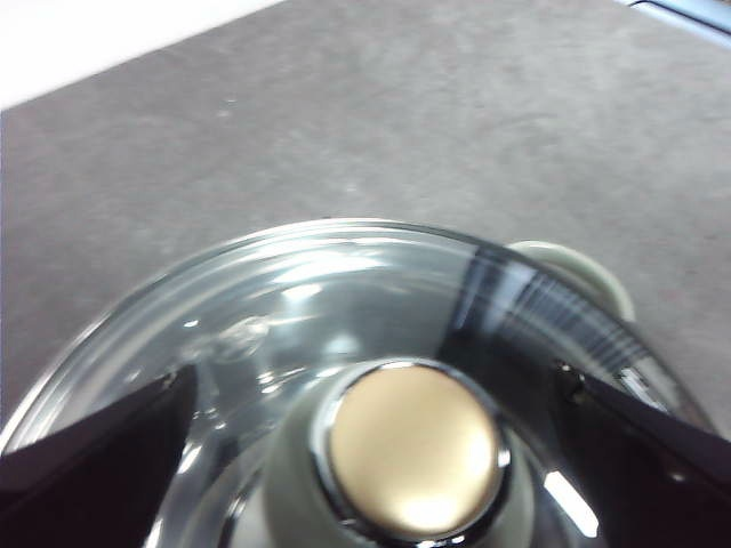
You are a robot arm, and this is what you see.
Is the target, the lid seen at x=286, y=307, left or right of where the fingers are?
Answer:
Left.
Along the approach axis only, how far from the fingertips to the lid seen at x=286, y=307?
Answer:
8.6 cm.
